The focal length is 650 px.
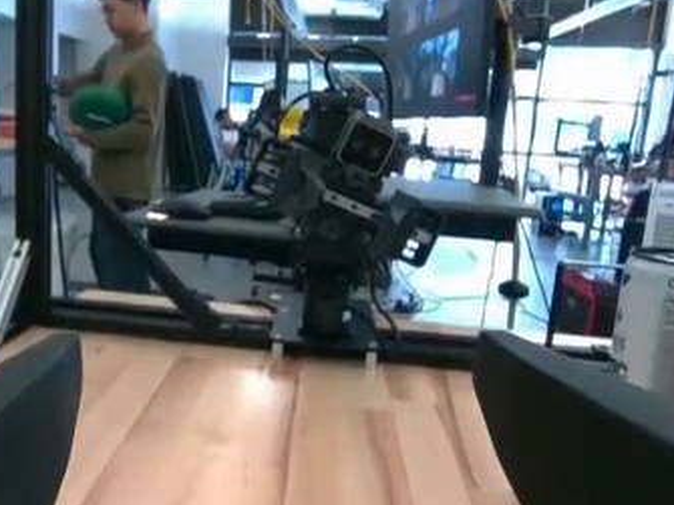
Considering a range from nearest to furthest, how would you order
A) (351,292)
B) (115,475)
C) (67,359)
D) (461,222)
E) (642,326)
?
1. (67,359)
2. (642,326)
3. (115,475)
4. (351,292)
5. (461,222)

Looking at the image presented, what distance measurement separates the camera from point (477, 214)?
1.196m

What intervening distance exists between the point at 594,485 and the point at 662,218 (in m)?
4.081

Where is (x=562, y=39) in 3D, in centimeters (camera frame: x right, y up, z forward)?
(174.4, 169.2, 553.2)

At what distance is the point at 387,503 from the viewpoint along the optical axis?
1.609 ft

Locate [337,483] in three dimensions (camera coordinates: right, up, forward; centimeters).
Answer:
(-0.2, -17.5, 50.5)

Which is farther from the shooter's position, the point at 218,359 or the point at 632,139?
the point at 632,139

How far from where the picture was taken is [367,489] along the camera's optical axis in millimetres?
505

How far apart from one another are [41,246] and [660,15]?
19.005 ft

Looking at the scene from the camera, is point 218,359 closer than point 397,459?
No

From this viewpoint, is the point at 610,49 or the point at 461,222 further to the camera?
the point at 610,49

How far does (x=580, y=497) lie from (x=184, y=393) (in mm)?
577

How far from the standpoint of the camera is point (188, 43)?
5.028m

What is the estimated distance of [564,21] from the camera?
5.409 metres

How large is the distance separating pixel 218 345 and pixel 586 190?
479.1 centimetres

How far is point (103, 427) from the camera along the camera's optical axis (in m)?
0.540

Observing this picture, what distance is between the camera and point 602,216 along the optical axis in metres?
5.015

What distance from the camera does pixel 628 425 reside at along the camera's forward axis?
79 mm

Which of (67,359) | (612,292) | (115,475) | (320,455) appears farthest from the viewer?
(612,292)

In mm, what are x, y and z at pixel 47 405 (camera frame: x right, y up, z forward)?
(-40, -21, 86)

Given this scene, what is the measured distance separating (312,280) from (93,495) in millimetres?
383

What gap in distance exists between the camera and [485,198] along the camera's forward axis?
1.295 meters

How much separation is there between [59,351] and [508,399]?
6.8 cm
